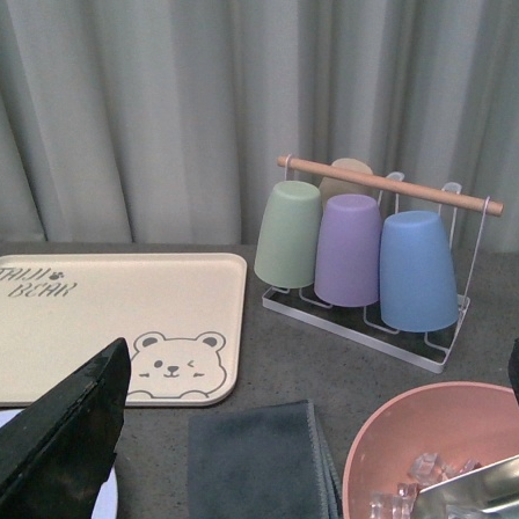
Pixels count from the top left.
[request] Does the pink bowl at (435, 455) lie to the right of the gripper in the frame? Return JSON.
[reply] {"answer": true}
[request] jaws left of the cup rack at (386, 183)? Return JSON.
[reply] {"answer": true}
[request] Does pushing the gripper 0.2 m ahead make its fingertips overshoot the cup rack at (386, 183)? Return JSON.
[reply] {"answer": false}
[request] Is the cup rack at (386, 183) down or up from the pink bowl at (435, 455) as it appears in the image? Return JSON.
[reply] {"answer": "up"}
[request] Would moving the gripper ahead by 0.09 m leave its fingertips short of the pink bowl at (435, 455)? Return JSON.
[reply] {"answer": true}
